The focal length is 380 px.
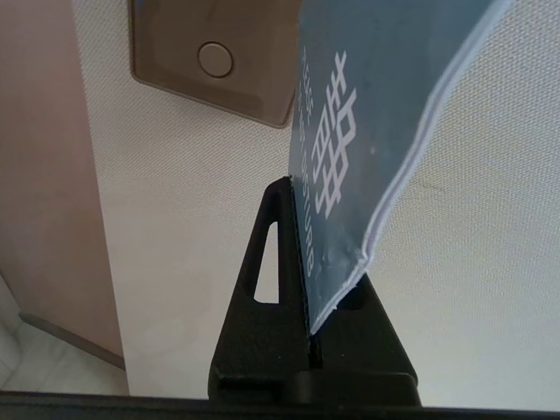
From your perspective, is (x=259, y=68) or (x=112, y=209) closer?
(x=259, y=68)

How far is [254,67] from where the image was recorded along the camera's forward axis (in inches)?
5.82

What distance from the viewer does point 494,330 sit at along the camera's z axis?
10.93 inches

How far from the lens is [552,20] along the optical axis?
13.6 centimetres

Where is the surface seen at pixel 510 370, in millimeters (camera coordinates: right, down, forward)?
(185, 130, 312)

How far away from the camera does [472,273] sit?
23.9 cm

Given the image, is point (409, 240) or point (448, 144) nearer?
point (448, 144)

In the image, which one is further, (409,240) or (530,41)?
(409,240)

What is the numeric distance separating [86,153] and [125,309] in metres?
0.17

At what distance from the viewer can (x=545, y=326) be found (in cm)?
26.1

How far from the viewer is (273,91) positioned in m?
0.15

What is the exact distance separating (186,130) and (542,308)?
0.25 m

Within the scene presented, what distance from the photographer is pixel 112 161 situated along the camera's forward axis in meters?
0.23

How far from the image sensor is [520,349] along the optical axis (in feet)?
0.94

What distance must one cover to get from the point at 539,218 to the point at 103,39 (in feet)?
0.76

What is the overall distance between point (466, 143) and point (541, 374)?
23.9cm

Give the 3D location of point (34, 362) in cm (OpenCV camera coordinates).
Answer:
(-56.5, 35.1, 82.4)
